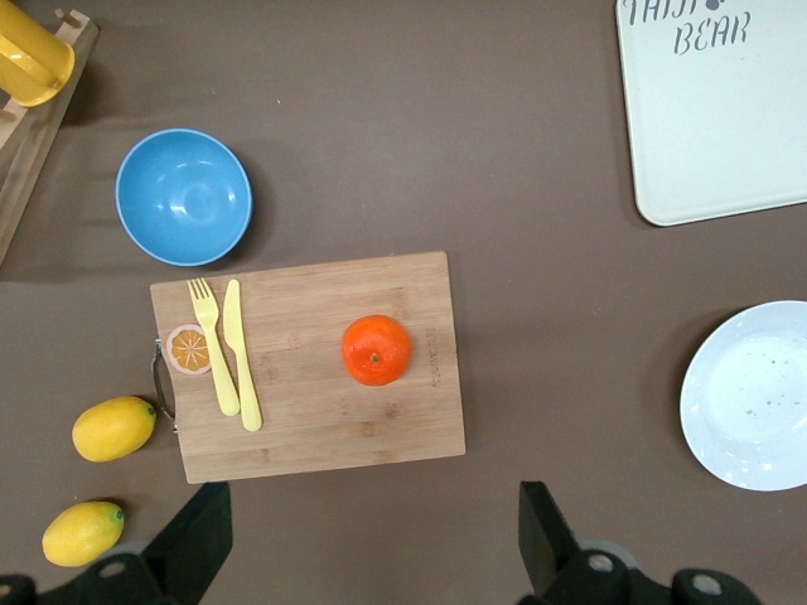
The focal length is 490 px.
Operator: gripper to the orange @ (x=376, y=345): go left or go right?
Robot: left
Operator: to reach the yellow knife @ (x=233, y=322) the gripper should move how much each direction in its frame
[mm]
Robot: left 182 / up 14 / forward 376
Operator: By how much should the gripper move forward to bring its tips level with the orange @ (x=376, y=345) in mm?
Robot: 326
